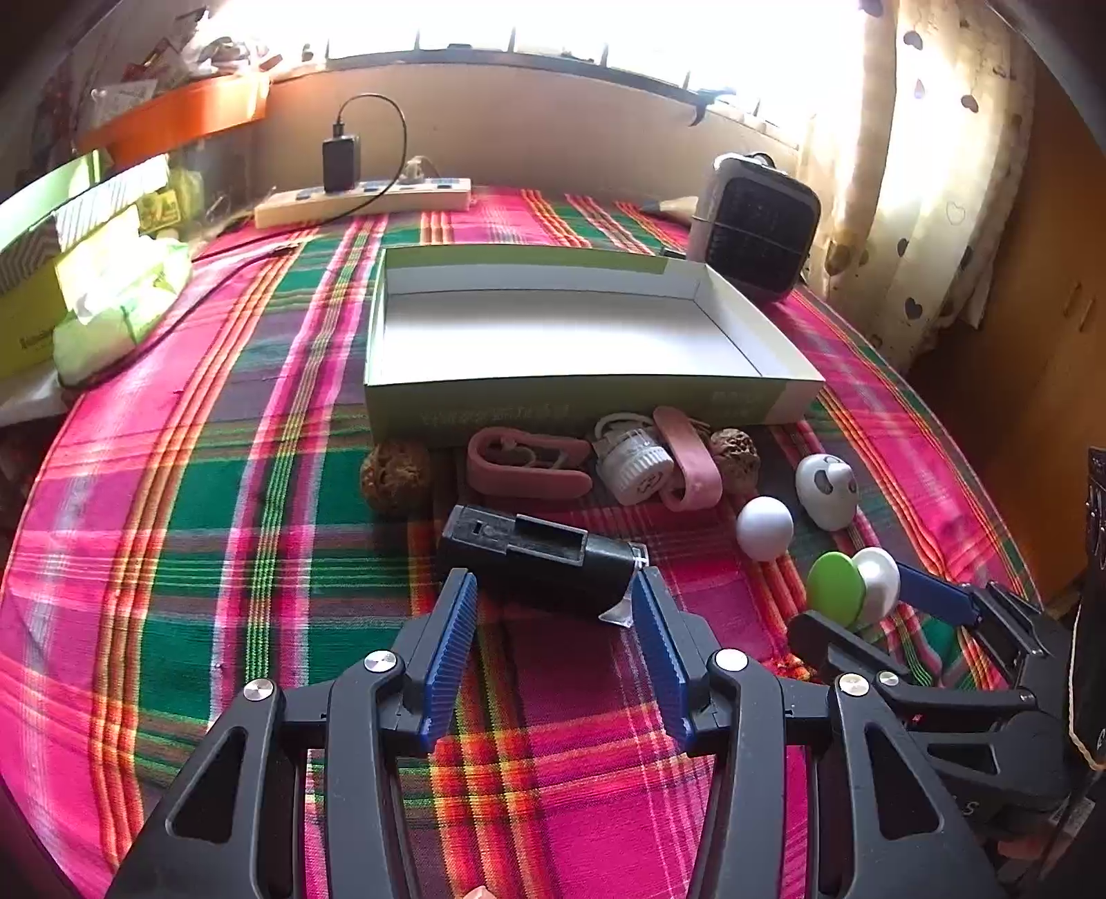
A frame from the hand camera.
Question: If someone at the camera is told to take the leftmost of the two, which do they pick, the walnut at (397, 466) or the white round gadget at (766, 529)?
Answer: The walnut.

Question: After rotating the image 180 degrees, does the pink clip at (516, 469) appear to the left of the toy?
Answer: No.

Question: If this photo were printed on clear film and viewed from the front, would the walnut be on the right or left of the white round gadget?
Answer: Left.

Question: If tape were laid horizontally from the left edge of the picture, which would it reach using less tape, the pink clip or the toy?
Answer: The pink clip.

